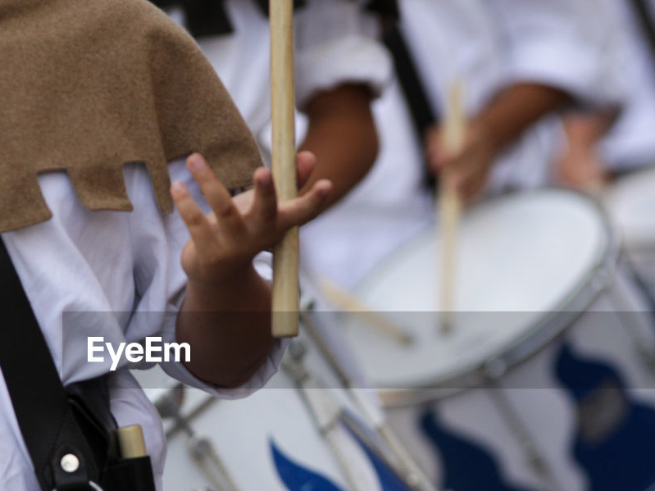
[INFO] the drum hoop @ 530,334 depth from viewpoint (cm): 234.0
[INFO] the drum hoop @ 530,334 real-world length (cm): 33.9
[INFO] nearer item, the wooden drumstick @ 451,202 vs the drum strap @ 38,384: drum strap
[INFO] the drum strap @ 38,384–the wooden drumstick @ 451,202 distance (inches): 52.8
